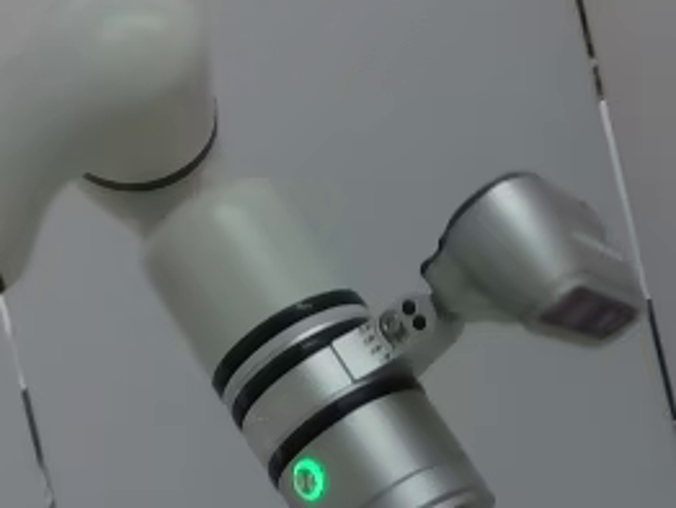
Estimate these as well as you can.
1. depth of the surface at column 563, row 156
101.5 cm
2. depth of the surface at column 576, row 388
99.9 cm
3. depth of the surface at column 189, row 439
93.6 cm
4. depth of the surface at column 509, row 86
101.2 cm
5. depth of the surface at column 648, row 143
98.9 cm
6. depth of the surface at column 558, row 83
102.1 cm
